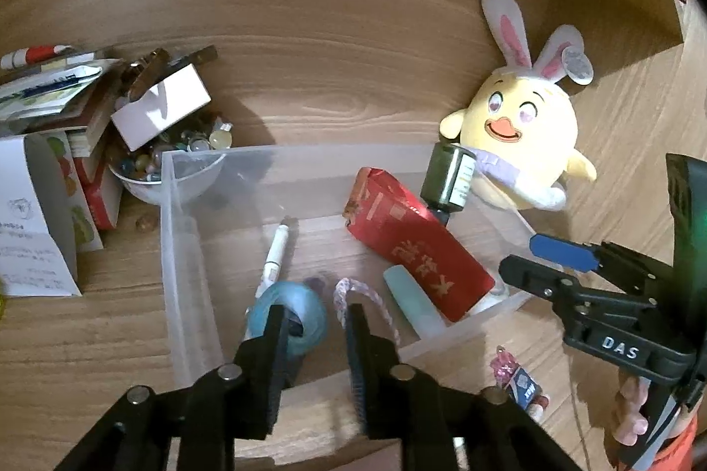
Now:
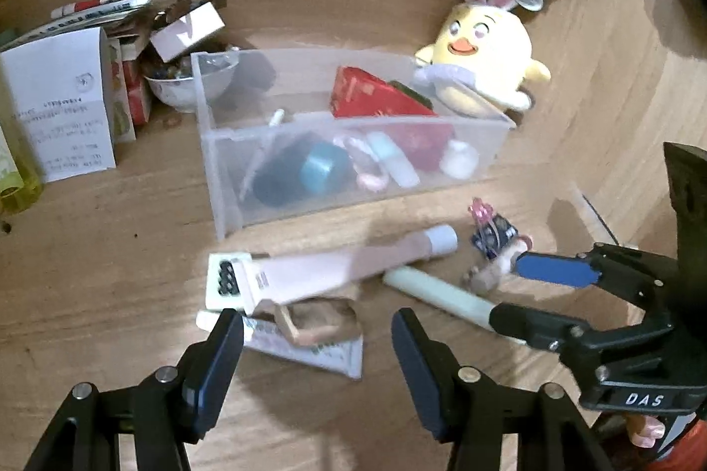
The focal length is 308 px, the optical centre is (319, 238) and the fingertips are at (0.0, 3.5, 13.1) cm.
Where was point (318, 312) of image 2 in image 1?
out of view
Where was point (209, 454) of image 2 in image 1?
out of view
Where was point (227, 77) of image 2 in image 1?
[211, 176]
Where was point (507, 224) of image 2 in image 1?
[529, 380]
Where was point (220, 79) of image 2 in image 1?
[200, 181]
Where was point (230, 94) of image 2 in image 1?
[218, 187]
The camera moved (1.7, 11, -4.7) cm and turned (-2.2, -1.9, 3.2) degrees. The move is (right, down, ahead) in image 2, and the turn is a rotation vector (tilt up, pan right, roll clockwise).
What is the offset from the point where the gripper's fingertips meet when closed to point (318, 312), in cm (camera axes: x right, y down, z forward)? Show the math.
Match in image 1: out of view, so can't triangulate
Depth ~ 14.8 cm
Right of the camera = (x - centre x) * depth / focal length = (318 - 319) * 14.8 / 308 = 0.0 cm
Down from the camera = (y - centre y) * depth / focal length = (312 - 238) * 14.8 / 308 = 3.6 cm
Offset = (right, down, depth) - fingertips = (0.0, 3.6, 14.8) - (0.0, 3.5, 13.1) = (0.0, 0.1, 1.7) cm
Between the fingers? no
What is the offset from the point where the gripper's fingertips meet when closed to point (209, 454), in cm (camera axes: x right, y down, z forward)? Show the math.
Match in image 1: out of view, so can't triangulate
Depth ~ 11.1 cm
Right of the camera ~ -5.1 cm
Down from the camera ~ 10.1 cm
Offset = (right, down, depth) - fingertips = (-5.1, 10.1, 11.1) - (0.0, 3.5, 13.1) = (-5.1, 6.6, -2.0) cm
Between the fingers? no
